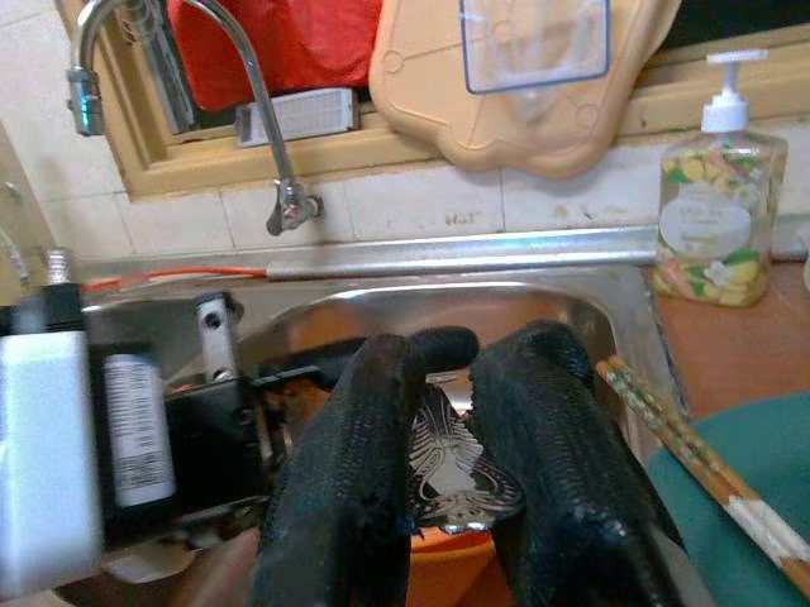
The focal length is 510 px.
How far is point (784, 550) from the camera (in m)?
0.170
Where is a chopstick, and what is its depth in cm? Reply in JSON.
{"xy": [766, 527], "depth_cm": 17.7}
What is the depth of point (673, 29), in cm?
50.2
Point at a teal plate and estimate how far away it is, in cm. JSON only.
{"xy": [761, 436], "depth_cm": 22.1}
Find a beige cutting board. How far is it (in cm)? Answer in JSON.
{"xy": [420, 94], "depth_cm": 53.8}
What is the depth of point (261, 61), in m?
0.630
